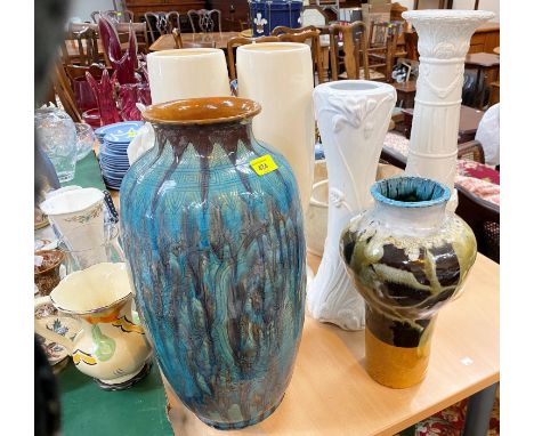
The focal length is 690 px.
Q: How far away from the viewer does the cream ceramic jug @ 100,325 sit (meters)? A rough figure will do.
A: 1.07 m.
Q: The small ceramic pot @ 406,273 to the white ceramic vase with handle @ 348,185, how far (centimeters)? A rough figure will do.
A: 20 cm.
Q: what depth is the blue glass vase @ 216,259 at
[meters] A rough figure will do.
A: 0.91 m.
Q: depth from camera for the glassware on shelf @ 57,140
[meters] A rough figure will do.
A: 1.80 m.
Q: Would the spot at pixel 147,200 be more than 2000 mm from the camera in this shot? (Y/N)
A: N.
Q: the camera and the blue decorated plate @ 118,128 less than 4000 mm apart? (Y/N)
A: Y.
